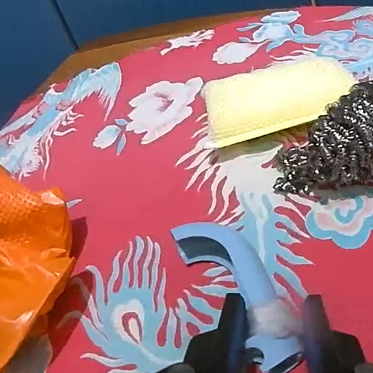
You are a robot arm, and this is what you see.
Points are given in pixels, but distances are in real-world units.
distance pixel (245, 228) and pixel (212, 84)
A rough figure will do.
0.09 metres

What is the depth value of pixel (212, 84)? A rough figure will do.
0.21 metres

Let me know whether the steel wool scrubber at (364, 137) is farther from the camera than 0.3 metres. Answer yes or no.
No

Say the depth of pixel (245, 228). A rough figure will do.
0.16 metres

Would you say the yellow sponge at (276, 99) lies more than 0.1 metres from where the camera is? Answer yes or no.
Yes

Quick one: depth of pixel (66, 77)? A rough figure will do.
0.37 metres

Estimate how far from the lens pixel (356, 144) is. A rough figure will do.
0.13 metres

What's the as-the-crow-flies distance from the steel wool scrubber at (364, 137) to pixel (129, 194)? A rough figure will do.
0.13 metres

